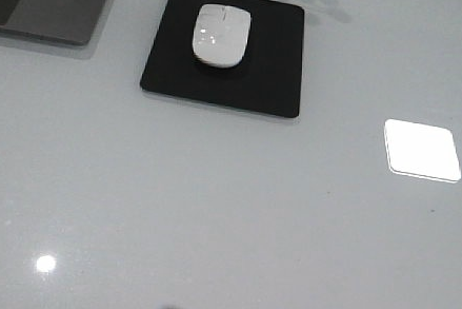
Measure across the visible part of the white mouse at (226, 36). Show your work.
True size ≈ 5.7 cm
Endpoints: (193, 31), (246, 40)
Size in pixels = sqrt((246 - 193)^2 + (40 - 31)^2) = 54 px
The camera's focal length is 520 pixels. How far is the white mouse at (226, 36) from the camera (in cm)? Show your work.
Depth = focal length * true size / size in pixels = 520 * 5.7 / 54 = 54.9 cm
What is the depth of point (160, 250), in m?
0.413
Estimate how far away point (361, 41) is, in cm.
62.6
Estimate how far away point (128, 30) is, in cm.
57.5
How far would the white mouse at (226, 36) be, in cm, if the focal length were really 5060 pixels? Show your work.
Depth = focal length * true size / size in pixels = 5060 * 5.7 / 54 = 534.1 cm
